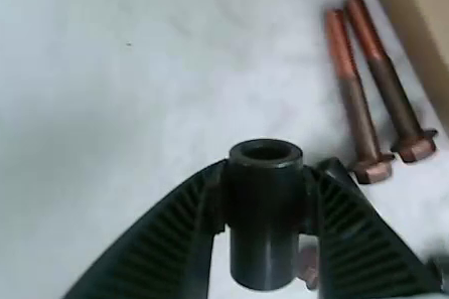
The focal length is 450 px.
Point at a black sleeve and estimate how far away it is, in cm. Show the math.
Pixel: (261, 226)
Edges: (266, 138), (271, 290)
Apparent size = √((271 − 266)² + (290 − 138)²) = 152 px
Actual size ≈ 4.2 cm
Distance from the camera = focal length × actual size ÷ apparent size = 450 × 4.2 ÷ 152 = 12.4 cm
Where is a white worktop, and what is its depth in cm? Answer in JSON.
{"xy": [109, 10], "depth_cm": 18.5}
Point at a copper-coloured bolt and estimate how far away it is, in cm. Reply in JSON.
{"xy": [351, 94], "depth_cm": 19.0}
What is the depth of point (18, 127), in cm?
18.7
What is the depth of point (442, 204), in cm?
20.1
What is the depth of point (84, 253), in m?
0.193
